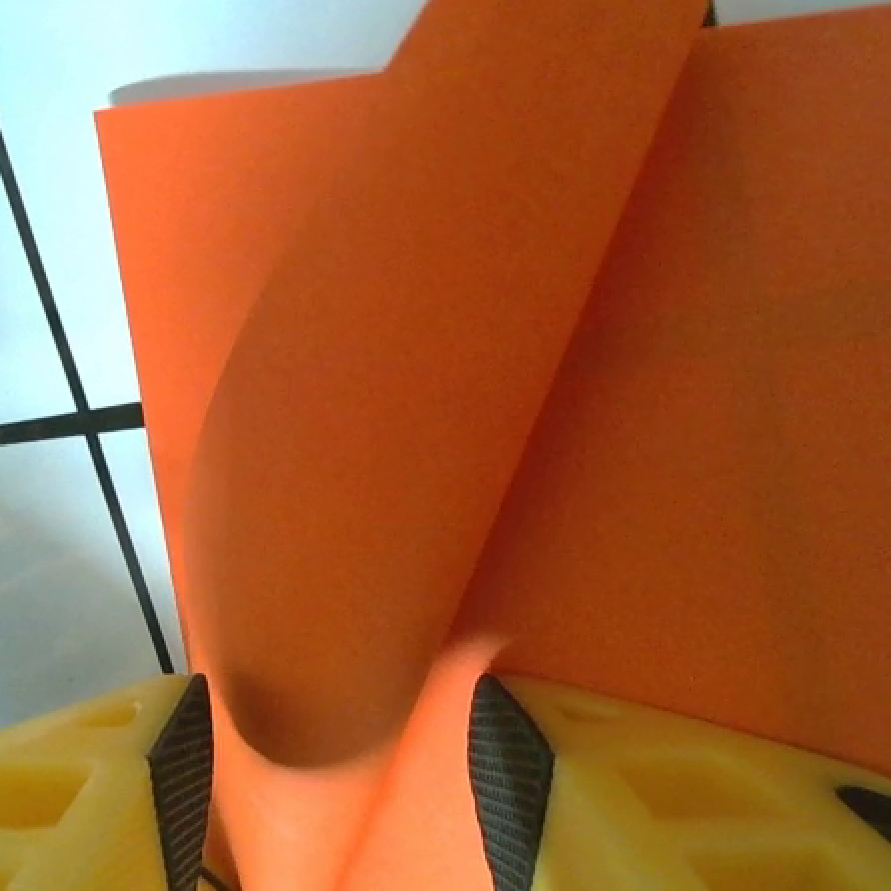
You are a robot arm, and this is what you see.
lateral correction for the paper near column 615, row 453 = right by 24 mm
